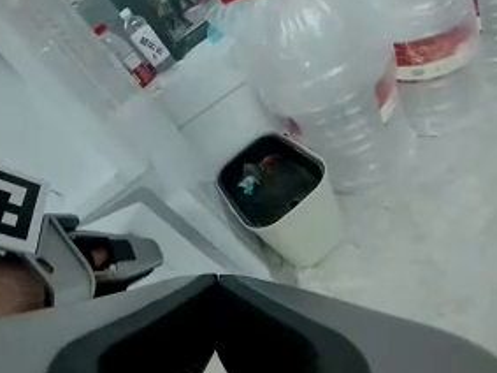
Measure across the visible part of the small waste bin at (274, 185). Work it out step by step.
Actual size ≈ 28.2 cm
Opposite edges: (242, 152), (335, 245)
Size in the image = sqrt((335 - 242)^2 + (245 - 152)^2) = 132 px
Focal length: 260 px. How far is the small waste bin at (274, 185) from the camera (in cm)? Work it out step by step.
Depth = focal length * actual size / size in the image = 260 * 28.2 / 132 = 55.5 cm
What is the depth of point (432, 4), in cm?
37.2
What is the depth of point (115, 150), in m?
0.283
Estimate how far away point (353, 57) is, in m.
0.389
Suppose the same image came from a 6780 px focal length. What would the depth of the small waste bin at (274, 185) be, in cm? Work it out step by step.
Depth = focal length * actual size / size in the image = 6780 * 28.2 / 132 = 1448.5 cm
